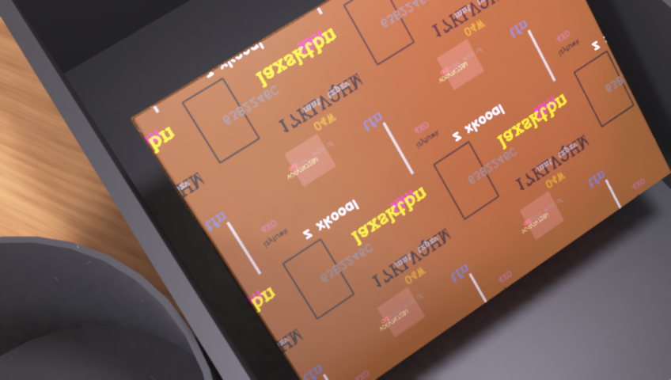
Can you tell me whether the spot at pixel <380, 132> or the spot at pixel <603, 255> is closer to the camera?

spot at pixel <380, 132>

How far is the spot at pixel <526, 357> from where the picture was taken, in centimeters?

43.9

I need the depth offset of the spot at pixel <641, 284> relative to the spot at pixel <402, 58>, please. Report lengths in centimeters.

6.6

the spot at pixel <666, 99> further than 28cm from cam
Write 1 for yes and 0 for no.

1

what depth is the spot at pixel <290, 375> at
Report lengths in centimeters.

44.6

